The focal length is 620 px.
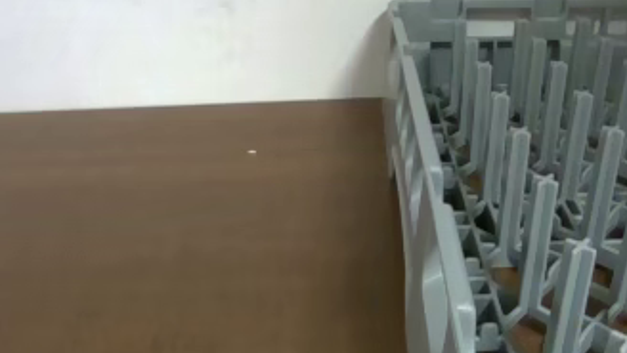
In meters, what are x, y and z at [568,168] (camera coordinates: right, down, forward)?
(0.172, -0.005, 0.402)

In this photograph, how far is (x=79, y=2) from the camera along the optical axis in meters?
0.582

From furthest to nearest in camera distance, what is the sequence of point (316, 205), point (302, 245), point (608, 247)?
point (316, 205) → point (302, 245) → point (608, 247)

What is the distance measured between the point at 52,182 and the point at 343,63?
0.278 meters

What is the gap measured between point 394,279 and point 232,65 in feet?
1.026

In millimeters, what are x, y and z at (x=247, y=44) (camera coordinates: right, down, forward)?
(-61, -126, 597)

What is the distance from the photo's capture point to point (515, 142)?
0.334m

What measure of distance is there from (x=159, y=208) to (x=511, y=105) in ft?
1.058

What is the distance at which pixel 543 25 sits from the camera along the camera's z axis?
557mm

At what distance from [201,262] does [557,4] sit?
394 millimetres

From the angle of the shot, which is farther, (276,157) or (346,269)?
(276,157)

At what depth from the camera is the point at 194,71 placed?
0.613 m

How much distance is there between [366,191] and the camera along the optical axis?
18.57 inches

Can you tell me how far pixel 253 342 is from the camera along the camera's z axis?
0.345 meters

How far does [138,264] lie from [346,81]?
291 mm

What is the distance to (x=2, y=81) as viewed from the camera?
62.3 centimetres

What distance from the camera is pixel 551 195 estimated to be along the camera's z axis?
0.296m

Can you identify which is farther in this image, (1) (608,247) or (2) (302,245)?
(2) (302,245)

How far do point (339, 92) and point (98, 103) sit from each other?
23.8 cm

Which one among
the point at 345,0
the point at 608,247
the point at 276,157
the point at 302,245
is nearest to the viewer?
the point at 608,247

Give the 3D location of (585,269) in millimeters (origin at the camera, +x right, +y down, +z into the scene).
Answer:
(112, 38, 245)

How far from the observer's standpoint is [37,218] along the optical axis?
0.466 meters

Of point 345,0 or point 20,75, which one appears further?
point 20,75
